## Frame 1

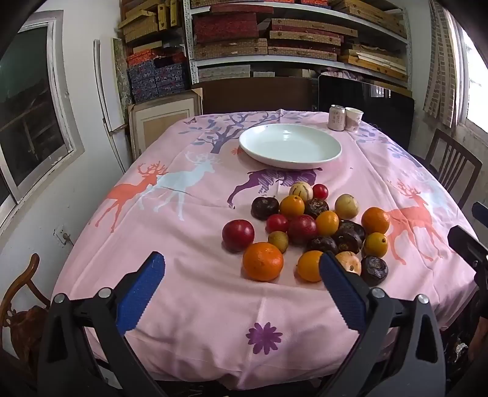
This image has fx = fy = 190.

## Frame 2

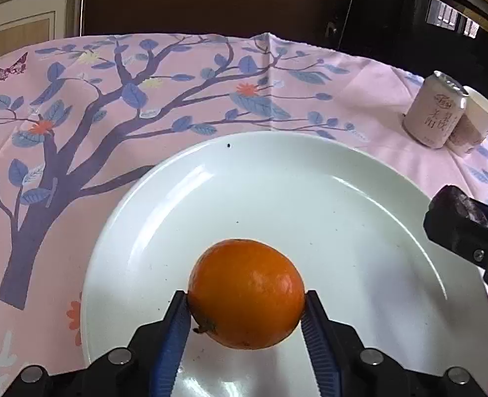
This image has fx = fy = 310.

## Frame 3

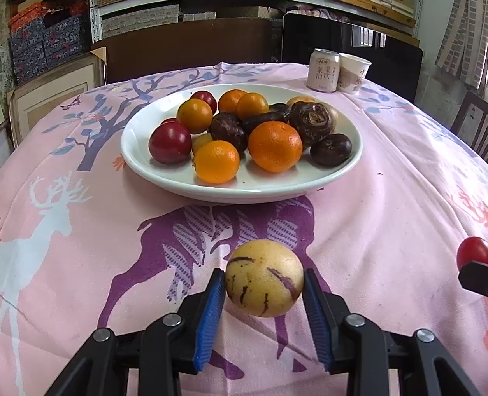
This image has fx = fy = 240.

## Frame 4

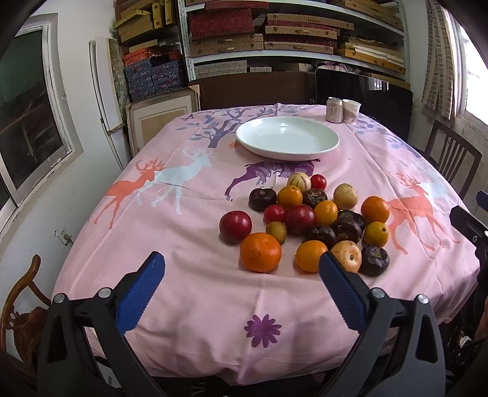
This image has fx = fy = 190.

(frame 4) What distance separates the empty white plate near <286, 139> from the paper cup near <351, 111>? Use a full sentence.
The vector from the empty white plate near <286, 139> to the paper cup near <351, 111> has a length of 328 mm.

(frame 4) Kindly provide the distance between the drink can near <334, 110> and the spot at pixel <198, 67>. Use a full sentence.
distance from the drink can near <334, 110> to the spot at pixel <198, 67> is roughly 1117 mm

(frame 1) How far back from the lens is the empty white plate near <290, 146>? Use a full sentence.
Along the camera's viewing axis, the empty white plate near <290, 146> is 465 mm out.

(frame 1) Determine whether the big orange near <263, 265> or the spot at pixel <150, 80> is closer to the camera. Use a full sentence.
Between the big orange near <263, 265> and the spot at pixel <150, 80>, the one more in the foreground is the big orange near <263, 265>.

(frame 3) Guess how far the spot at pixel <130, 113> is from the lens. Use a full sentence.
The photo places the spot at pixel <130, 113> at a depth of 343 mm.

